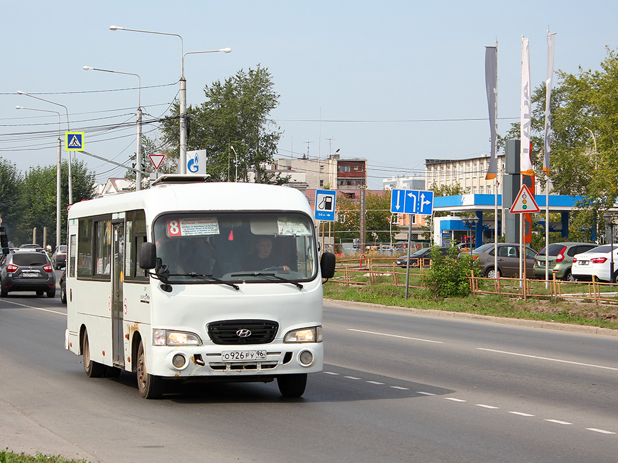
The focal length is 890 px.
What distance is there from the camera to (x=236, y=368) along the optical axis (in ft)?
31.1

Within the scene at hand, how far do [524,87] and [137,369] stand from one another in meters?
26.7

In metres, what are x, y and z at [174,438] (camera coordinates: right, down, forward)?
(-1.20, 1.85, 7.93)

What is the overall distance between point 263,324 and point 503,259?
2835cm

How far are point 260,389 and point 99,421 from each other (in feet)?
9.17

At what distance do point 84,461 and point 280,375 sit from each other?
362cm

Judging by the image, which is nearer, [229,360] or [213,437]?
[213,437]

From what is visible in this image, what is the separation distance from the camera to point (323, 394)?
10.7 metres

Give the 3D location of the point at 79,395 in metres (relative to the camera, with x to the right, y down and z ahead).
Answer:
(-2.74, 1.96, 10.57)

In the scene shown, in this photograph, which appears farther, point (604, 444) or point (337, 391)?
point (337, 391)

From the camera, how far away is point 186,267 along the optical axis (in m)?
9.72

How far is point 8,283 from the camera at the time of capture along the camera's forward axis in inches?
1266

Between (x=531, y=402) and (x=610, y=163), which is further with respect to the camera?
(x=610, y=163)

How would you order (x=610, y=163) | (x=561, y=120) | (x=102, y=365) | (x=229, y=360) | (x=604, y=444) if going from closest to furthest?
1. (x=604, y=444)
2. (x=229, y=360)
3. (x=102, y=365)
4. (x=610, y=163)
5. (x=561, y=120)

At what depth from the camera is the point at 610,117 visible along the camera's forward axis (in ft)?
152

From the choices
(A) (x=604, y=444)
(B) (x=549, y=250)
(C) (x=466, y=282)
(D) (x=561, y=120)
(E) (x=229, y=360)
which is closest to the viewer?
(A) (x=604, y=444)

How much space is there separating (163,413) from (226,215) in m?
2.30

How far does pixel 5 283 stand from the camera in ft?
106

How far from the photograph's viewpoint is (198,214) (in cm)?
1002

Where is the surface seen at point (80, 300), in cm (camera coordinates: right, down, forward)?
(-329, 99, 1272)

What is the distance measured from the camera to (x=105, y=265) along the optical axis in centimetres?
1155

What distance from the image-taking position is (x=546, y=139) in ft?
123

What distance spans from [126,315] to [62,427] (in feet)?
7.36
